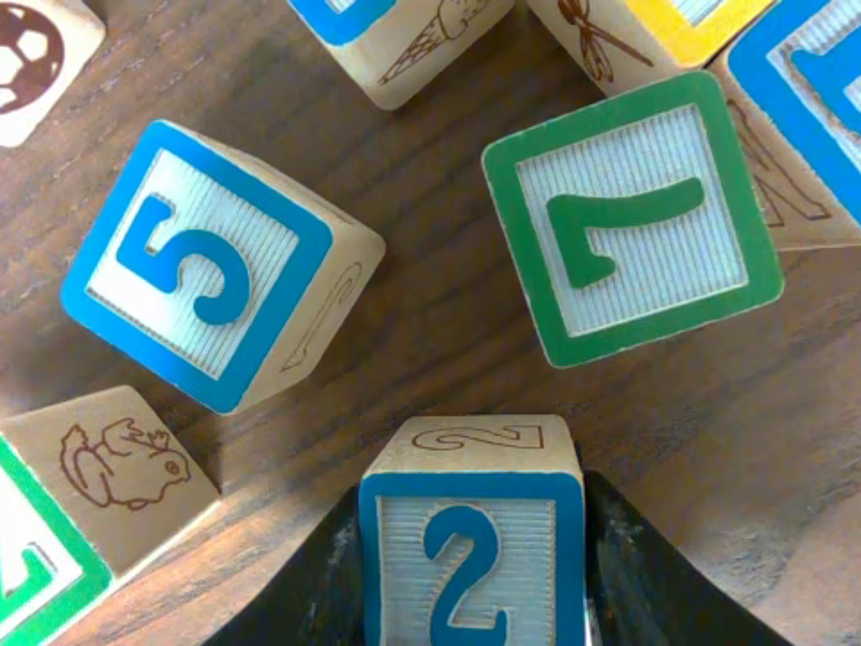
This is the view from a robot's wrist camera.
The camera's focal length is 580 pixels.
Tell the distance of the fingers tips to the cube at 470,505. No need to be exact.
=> About 2cm from the cube at 470,505.
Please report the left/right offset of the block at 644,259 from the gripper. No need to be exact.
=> From here, 2cm right.
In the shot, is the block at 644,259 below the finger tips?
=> No.
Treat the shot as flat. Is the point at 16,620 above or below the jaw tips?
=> In the shot, the point at 16,620 is below the jaw tips.
